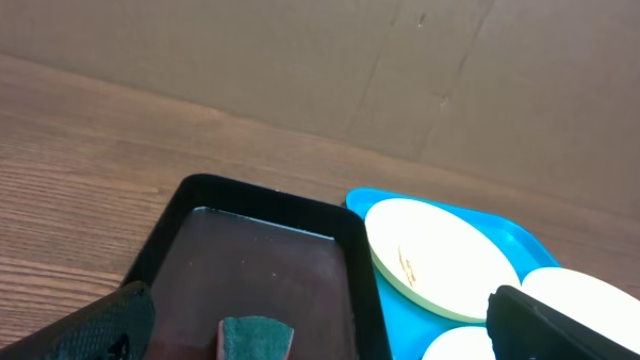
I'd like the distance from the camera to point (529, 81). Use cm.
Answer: Roughly 61.4 cm
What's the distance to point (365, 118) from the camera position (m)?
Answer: Roughly 0.626 m
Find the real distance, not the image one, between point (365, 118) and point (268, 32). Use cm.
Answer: Roughly 22.0 cm
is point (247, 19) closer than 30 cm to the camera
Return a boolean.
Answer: False
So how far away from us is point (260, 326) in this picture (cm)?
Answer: Roughly 24.2 cm
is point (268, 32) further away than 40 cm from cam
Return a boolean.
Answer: True
